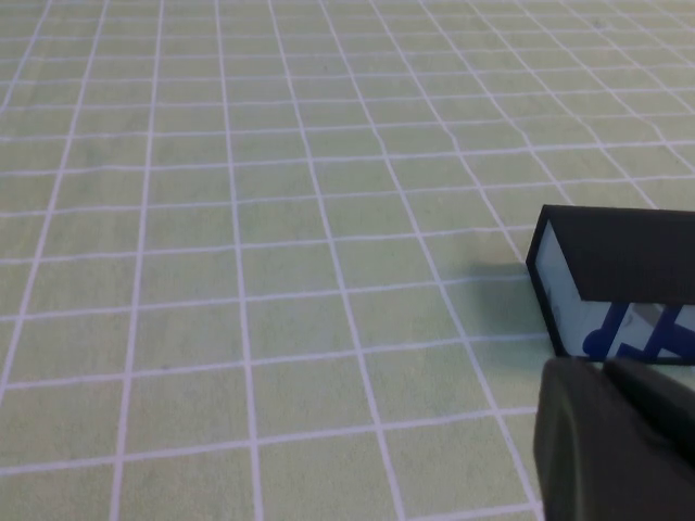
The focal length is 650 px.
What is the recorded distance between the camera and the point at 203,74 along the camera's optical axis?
0.505 metres

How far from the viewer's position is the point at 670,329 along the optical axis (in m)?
0.276

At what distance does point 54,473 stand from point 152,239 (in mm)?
141

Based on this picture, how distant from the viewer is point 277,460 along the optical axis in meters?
0.246

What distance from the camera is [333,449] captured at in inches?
9.86

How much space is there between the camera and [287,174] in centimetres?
40.1

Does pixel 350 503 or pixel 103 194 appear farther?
pixel 103 194

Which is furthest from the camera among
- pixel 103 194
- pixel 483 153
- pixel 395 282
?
pixel 483 153

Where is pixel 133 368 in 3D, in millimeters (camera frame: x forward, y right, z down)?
(277, -89, 41)

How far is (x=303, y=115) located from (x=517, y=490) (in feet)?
1.001

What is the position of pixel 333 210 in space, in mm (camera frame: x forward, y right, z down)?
(375, -6, -35)

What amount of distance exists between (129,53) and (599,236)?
0.399m

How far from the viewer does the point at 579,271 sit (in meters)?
0.277

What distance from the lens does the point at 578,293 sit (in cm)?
27.2

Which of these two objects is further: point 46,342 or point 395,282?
point 395,282

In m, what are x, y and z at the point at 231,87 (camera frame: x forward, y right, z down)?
(0.490, -0.083, -0.137)

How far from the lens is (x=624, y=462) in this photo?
76 mm

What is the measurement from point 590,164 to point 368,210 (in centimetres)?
15.7

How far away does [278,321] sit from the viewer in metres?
0.302

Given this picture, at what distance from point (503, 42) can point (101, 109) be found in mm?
343

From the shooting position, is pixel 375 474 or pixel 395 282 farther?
pixel 395 282

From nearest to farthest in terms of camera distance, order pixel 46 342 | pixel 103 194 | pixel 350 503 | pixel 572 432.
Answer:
pixel 572 432, pixel 350 503, pixel 46 342, pixel 103 194
